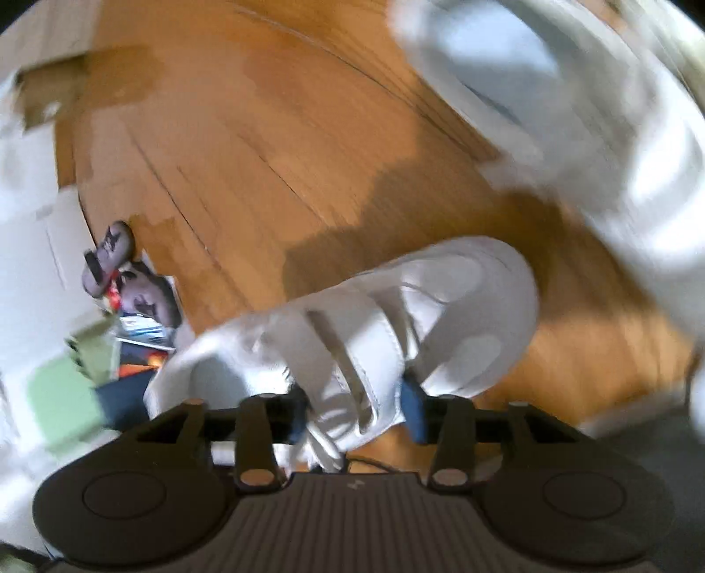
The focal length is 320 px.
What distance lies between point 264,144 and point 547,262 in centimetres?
25.9

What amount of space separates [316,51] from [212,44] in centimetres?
16.7

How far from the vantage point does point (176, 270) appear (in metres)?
0.565

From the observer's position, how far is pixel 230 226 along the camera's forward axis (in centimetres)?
37.4

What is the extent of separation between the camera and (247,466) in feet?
0.199

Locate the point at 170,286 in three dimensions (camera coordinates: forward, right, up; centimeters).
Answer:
(62.5, -38.6, 4.1)

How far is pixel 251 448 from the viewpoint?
67 mm

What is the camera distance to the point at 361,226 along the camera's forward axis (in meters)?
0.252

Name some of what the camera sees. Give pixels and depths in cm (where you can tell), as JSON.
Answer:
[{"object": "white strap-fastened leather sneaker", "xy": [397, 318]}, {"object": "wooden plank floor", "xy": [247, 146], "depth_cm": 29.2}]

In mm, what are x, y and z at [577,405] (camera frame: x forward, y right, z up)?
(191, 162, -72)

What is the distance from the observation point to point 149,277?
641 mm

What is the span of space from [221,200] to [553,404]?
0.398m

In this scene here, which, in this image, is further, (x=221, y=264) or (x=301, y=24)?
(x=221, y=264)

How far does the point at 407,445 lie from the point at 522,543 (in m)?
0.349

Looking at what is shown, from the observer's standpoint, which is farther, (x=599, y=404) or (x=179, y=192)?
(x=179, y=192)

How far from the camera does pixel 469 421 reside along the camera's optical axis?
0.079 m

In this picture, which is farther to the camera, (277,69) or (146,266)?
(146,266)

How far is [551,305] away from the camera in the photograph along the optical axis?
0.180 m
